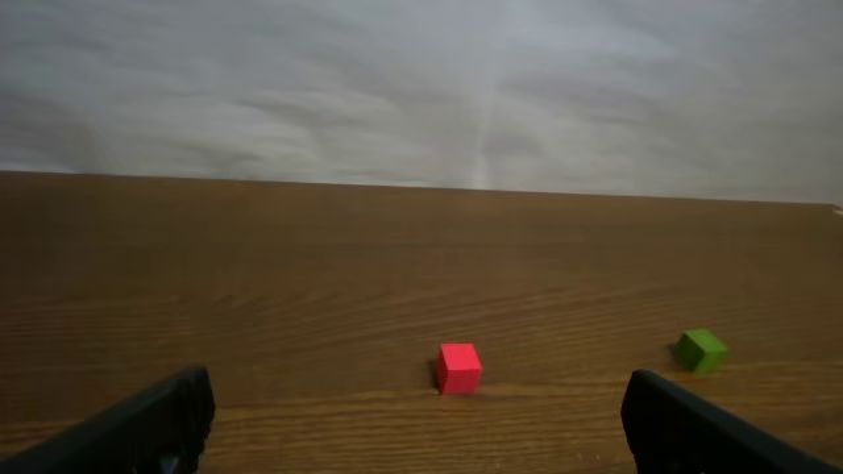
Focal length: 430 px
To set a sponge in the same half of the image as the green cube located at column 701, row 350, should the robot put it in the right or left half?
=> right
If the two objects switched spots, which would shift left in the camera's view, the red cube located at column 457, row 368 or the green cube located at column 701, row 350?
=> the green cube
